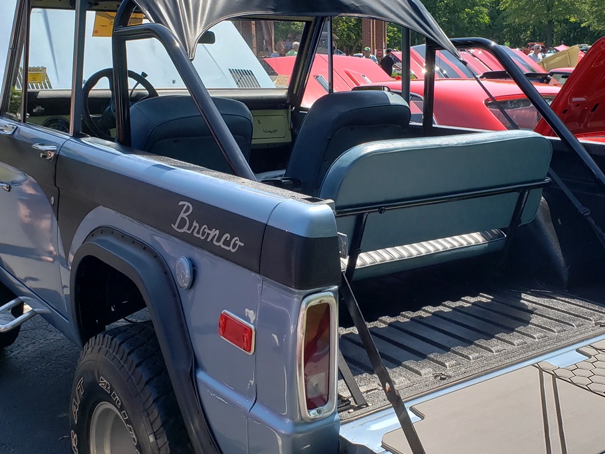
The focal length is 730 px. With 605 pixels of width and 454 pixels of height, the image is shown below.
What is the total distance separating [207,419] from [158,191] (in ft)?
2.40

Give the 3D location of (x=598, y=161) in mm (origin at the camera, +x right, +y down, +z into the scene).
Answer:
(1439, -319, 3453)

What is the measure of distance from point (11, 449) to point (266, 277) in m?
2.45

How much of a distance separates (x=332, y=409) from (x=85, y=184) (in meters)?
1.42

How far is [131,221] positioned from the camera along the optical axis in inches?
98.6

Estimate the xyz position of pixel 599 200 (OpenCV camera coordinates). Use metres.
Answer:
(1.43, -0.13, 3.42)

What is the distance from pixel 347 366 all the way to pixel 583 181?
1816 millimetres

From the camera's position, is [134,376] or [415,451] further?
[134,376]

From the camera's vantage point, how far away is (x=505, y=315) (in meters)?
3.03

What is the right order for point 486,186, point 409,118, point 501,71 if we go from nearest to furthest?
point 486,186 → point 409,118 → point 501,71

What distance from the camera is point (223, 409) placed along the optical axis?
201 cm

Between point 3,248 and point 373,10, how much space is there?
85.9 inches

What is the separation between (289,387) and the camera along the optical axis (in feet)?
5.96

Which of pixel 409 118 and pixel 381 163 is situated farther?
pixel 409 118

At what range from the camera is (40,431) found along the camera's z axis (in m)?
3.84

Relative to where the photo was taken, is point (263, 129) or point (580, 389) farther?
point (263, 129)

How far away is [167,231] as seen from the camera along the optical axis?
2.27m

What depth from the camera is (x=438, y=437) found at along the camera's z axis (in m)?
2.04

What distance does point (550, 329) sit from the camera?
2.86 metres

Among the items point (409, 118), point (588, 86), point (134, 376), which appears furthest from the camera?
point (588, 86)

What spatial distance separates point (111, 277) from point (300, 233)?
1521 mm

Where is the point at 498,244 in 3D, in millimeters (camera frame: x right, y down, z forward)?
(937, 83, 3417)

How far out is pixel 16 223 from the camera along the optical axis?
3.56m
